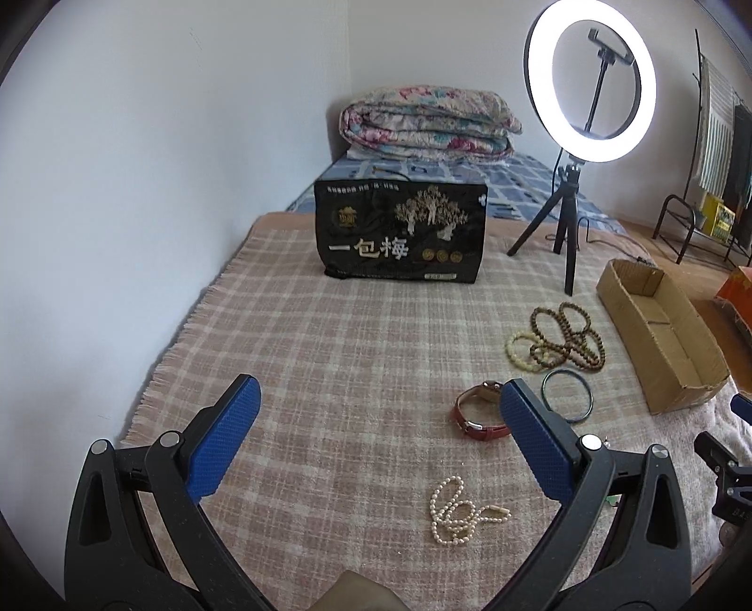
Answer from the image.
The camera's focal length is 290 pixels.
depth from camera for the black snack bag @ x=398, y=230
approx. 39.5 cm

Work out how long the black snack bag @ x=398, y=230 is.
approx. 23.5 cm

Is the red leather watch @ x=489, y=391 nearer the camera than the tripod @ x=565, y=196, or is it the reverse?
the red leather watch

